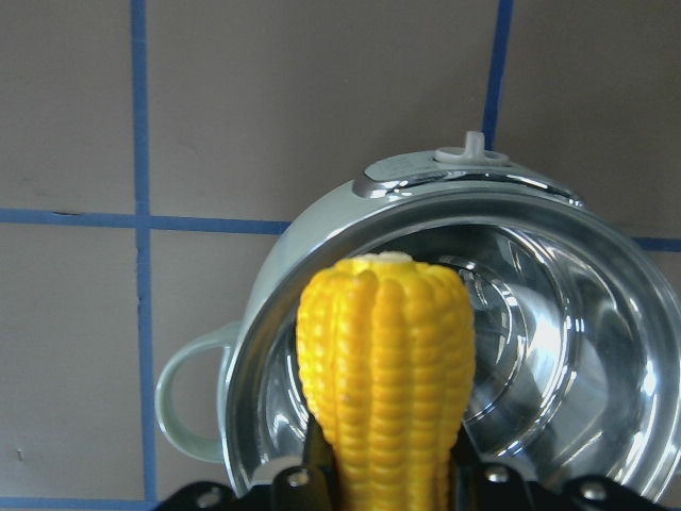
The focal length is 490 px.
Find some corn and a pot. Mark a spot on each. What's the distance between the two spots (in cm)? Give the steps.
Corn: at (384, 335), depth ≈ 12.2 cm
Pot: at (576, 398), depth ≈ 30.1 cm
Gap across the image ≈ 14.8 cm
Depth gap = 30.1 − 12.2 = 17.9 cm
Total distance = √(gap across the image² + depth gap²) = √(14.8² + 17.9²) = 23.2 cm
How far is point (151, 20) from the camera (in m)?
0.32
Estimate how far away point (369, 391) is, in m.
0.12
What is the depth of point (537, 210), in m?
0.23
